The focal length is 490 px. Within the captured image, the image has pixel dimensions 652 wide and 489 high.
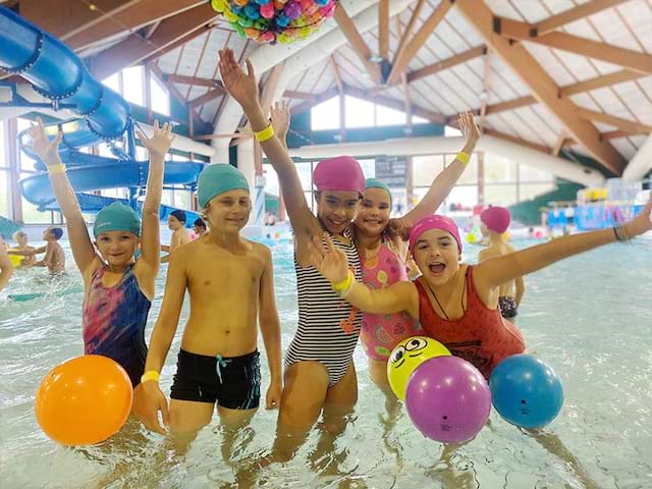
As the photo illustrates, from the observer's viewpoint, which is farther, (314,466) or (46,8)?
(46,8)

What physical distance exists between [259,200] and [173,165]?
6.14 ft

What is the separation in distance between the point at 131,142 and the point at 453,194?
640 inches

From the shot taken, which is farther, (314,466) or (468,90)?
(468,90)

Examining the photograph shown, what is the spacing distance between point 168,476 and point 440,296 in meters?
1.32

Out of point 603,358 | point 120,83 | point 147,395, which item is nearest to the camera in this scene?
point 147,395

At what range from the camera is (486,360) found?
212 centimetres

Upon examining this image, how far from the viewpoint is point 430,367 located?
174cm

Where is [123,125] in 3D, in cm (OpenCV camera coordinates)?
(-308, -181, 749)

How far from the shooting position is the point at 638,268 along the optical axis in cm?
866

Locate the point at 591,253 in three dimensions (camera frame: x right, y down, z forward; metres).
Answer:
(6.21, 0.20, 11.49)

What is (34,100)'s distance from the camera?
923 centimetres

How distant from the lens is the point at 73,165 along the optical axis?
29.3ft

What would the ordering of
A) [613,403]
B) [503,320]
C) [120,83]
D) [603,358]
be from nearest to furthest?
[503,320]
[613,403]
[603,358]
[120,83]

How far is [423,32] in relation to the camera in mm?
10727

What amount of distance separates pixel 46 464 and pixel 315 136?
794 inches

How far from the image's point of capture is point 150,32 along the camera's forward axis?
395 inches

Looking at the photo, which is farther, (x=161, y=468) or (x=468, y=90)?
(x=468, y=90)

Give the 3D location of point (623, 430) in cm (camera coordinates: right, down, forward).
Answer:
(144, 90, 237)

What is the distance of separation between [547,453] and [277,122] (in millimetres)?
1856

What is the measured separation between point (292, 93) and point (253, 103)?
18.7m

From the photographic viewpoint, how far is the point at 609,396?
2.82 meters

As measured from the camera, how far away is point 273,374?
2.12m
